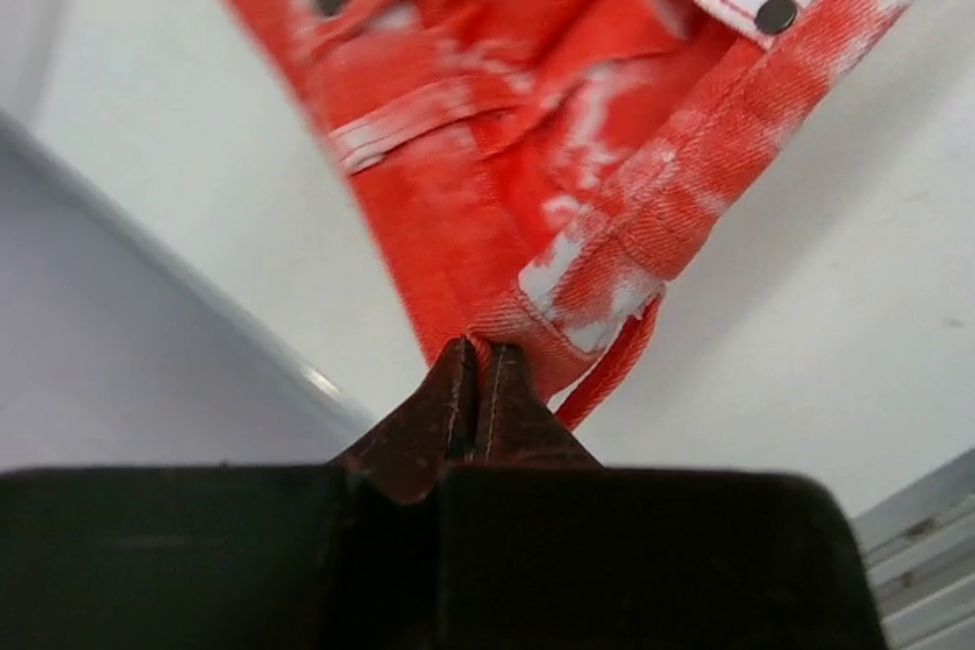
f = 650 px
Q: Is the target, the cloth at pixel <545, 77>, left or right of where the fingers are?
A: right
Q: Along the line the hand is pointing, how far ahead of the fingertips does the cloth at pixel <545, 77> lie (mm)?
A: 97 millimeters
